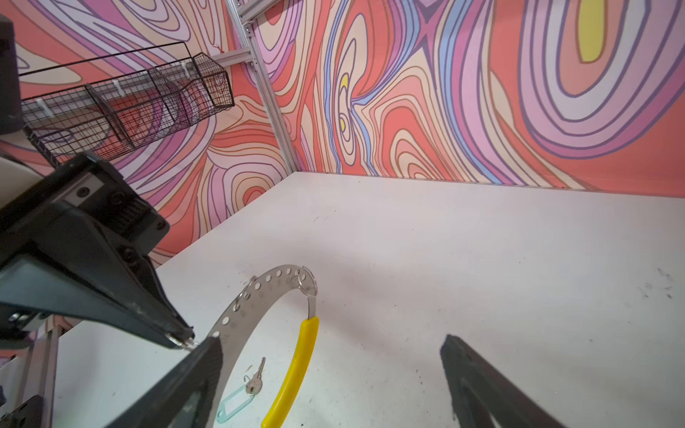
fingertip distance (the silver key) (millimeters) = 260
